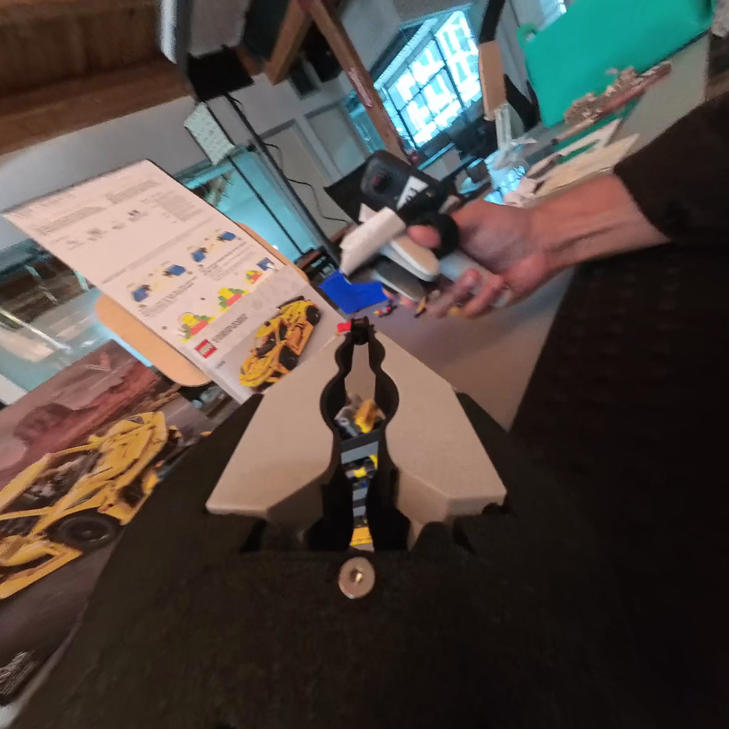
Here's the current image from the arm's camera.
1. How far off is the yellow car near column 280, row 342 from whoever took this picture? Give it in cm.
57.6 cm
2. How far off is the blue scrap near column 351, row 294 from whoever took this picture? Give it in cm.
73.8 cm
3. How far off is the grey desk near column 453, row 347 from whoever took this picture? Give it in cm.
36.6 cm
